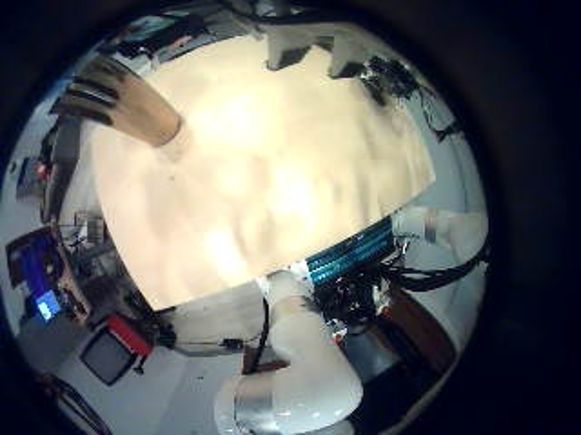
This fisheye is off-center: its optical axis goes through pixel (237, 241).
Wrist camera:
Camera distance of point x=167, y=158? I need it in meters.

0.262

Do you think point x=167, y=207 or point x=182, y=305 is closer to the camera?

point x=167, y=207

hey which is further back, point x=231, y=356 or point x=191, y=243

point x=231, y=356

